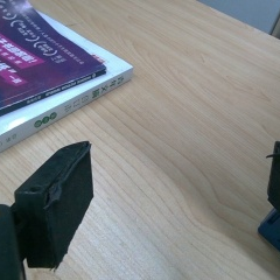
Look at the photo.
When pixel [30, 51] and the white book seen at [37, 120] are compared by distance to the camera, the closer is the white book seen at [37, 120].
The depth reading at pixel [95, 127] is 227 mm.
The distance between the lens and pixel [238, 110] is 266 mm.
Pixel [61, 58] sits 252 mm from the camera.
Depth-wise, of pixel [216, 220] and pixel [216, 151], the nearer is pixel [216, 220].
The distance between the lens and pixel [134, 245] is 161 mm.
